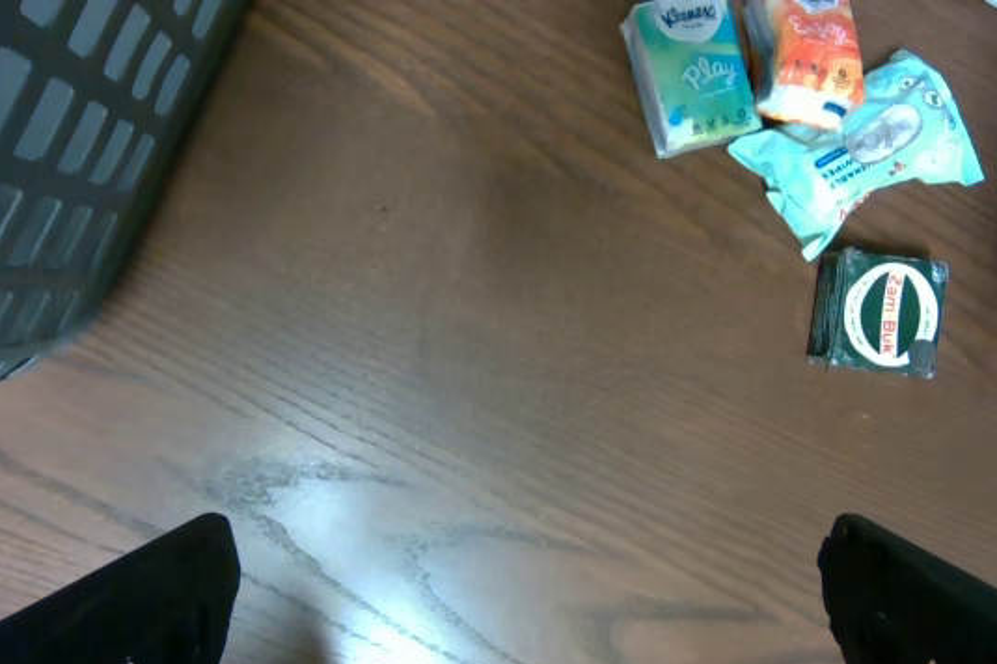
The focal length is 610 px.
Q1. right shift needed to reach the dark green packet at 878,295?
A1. Yep.

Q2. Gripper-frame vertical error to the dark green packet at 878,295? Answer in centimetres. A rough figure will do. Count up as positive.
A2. -5

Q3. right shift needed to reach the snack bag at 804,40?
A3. Yep.

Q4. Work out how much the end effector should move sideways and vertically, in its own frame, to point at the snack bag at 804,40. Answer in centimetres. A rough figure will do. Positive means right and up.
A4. [13, 7]

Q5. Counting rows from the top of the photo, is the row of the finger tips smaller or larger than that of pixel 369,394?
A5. Larger.

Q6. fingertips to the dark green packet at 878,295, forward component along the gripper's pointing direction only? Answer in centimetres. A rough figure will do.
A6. 23

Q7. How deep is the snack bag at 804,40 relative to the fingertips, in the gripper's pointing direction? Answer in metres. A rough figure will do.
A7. 0.25

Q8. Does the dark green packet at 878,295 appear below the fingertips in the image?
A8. Nope.

